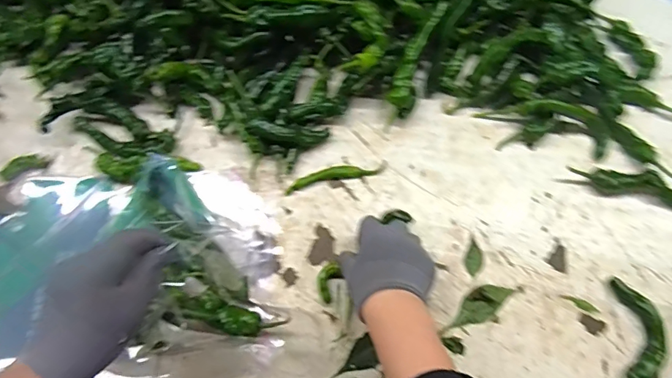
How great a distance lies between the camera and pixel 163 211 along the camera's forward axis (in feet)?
1.608

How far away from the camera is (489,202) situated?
564 mm

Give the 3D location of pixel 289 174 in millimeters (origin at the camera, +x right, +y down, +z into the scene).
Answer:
(-57, -18, 579)

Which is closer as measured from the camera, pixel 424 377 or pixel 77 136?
pixel 424 377

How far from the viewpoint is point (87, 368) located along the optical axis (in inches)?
13.49

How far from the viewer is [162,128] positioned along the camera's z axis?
0.592 metres

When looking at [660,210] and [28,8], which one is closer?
[660,210]

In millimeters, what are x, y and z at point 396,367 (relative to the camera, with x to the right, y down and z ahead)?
(48, 142, 382)

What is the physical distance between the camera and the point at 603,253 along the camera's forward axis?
539mm

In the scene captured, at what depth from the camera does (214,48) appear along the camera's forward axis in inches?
24.59

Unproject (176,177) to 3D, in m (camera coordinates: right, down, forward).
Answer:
(-0.185, -0.013, 0.550)

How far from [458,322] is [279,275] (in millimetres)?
206

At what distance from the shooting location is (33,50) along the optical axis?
63.4cm

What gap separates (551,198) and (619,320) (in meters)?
0.146

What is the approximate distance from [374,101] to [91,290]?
0.406m

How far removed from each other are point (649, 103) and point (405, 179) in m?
0.325

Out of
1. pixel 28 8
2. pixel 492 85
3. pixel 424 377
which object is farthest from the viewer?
pixel 28 8

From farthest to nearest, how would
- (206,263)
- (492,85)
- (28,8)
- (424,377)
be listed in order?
(28,8) > (492,85) > (206,263) > (424,377)

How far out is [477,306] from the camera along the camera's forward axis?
1.715 ft

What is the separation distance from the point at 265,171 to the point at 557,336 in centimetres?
37.7

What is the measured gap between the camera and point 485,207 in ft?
1.842

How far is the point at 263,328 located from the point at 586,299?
352mm
